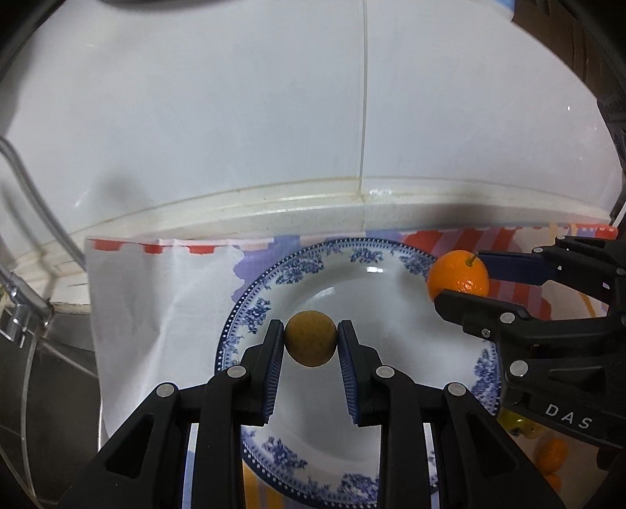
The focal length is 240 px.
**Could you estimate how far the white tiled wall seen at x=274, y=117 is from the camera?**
6.0 inches

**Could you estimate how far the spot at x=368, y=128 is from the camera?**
6.4 inches

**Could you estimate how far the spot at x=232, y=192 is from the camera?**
7.9 inches

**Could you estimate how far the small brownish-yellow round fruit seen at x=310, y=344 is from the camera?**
4.3 inches

